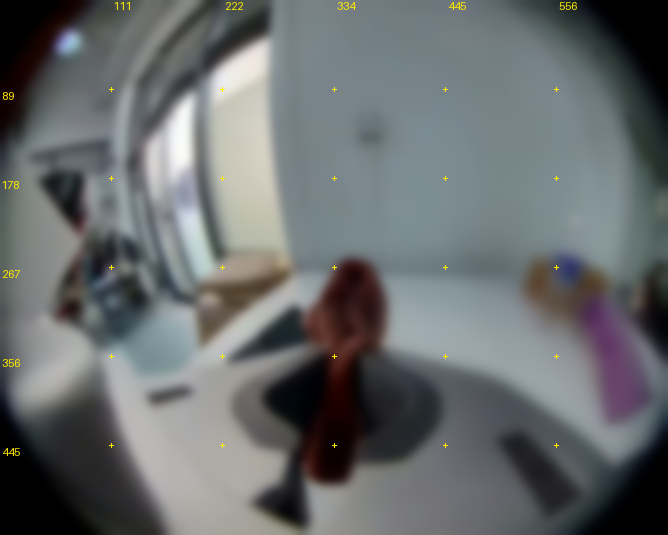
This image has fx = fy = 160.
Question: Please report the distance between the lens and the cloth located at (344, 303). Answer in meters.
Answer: 0.104 metres.

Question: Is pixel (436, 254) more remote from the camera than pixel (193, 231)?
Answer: Nope.

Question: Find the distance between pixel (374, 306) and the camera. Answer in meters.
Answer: 0.105 metres.

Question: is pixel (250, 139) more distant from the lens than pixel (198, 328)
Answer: Yep.

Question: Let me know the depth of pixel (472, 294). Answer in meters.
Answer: 0.346 metres.

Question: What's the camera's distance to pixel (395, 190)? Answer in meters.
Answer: 0.474 metres.

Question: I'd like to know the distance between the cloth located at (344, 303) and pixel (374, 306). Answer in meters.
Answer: 0.020 metres.

